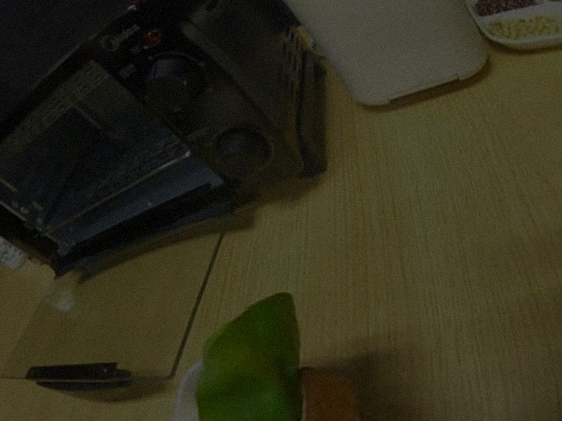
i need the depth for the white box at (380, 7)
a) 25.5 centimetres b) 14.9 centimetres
a
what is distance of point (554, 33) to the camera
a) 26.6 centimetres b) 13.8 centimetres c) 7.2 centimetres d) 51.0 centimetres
a
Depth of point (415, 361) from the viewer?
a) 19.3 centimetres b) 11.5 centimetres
a
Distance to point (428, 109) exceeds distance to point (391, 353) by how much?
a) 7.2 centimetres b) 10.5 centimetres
b
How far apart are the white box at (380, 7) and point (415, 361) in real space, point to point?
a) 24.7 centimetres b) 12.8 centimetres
a
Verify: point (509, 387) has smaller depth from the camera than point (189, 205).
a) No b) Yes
b
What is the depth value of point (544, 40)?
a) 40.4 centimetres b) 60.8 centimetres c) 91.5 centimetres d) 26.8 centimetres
d
